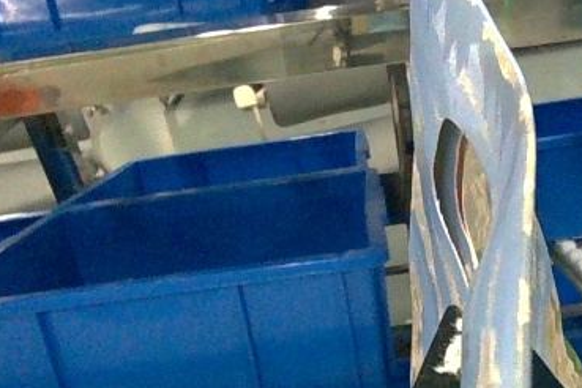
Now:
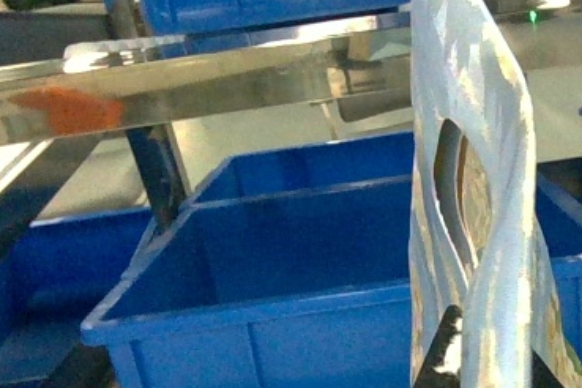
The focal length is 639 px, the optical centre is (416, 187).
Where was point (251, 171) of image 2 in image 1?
[150, 173]
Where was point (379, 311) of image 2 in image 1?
[157, 302]
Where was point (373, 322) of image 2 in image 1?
[152, 312]
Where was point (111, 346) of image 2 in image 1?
out of view
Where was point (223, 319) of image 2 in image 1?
[13, 308]
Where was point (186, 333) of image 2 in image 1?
out of view
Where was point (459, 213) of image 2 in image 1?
moved
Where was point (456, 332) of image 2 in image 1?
on the gripper
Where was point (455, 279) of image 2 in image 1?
moved
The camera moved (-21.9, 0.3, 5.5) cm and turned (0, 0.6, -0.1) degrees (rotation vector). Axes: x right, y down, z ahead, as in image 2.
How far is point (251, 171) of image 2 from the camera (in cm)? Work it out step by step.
Same point in image 1: (150, 173)
Lens distortion: small
With the camera's turn undone = (150, 173) rotated by (0, -0.6, 0.1) degrees = (142, 172)
Disparity in x = 142 - 251 = -109 px
Pixels from centre = 142 - 416 = -274 px
Depth = (focal length · move right - pixels from centre · move ahead) / disparity = (639 · (-21.9) - (-274) · 5.5) / (-109) = (-13994.1 - (-1507)) / (-109) = -12487.1 / (-109) = 114.6 cm
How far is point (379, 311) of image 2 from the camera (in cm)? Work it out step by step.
Same point in image 1: (157, 302)
Lens distortion: small
With the camera's turn undone = (157, 302) rotated by (0, -0.6, 0.1) degrees = (149, 302)
Disparity in x = 149 - 379 = -230 px
Pixels from centre = 149 - 416 = -267 px
Depth = (focal length · move right - pixels from centre · move ahead) / disparity = (639 · (-21.9) - (-267) · 5.5) / (-230) = (-13994.1 - (-1468.5)) / (-230) = -12525.6 / (-230) = 54.5 cm
